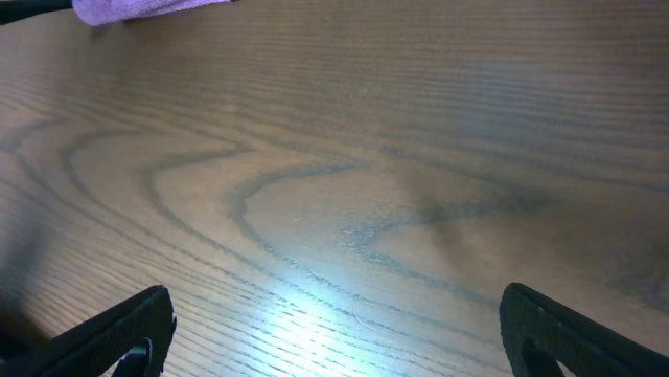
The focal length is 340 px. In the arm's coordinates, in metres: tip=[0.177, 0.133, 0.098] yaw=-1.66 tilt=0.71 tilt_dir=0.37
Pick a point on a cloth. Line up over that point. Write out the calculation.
Cloth: at (100, 16)
Spot straight below the gripper: (399, 283)
Error right in the image ≈ -0.243 m
Error up in the image ≈ 0.215 m
Image right, in the arm's axes = (cos(yaw), sin(yaw)) = (cos(-1.66), sin(-1.66)) = (-0.089, -0.996)
Image up, in the arm's axes = (-sin(yaw), cos(yaw)) = (0.996, -0.089)
Move = error right × image right + error up × image up = -0.243 × (-0.089, -0.996) + 0.215 × (0.996, -0.089) = (0.236, 0.223) m
Target = tip + move = (0.177, 0.133) + (0.236, 0.223) = (0.413, 0.356) m
Distance to move = √(0.236² + 0.223²) = 0.325 m
Lined up before the move (within 0.02 m)? 0.325 ≥ 0.02, so no
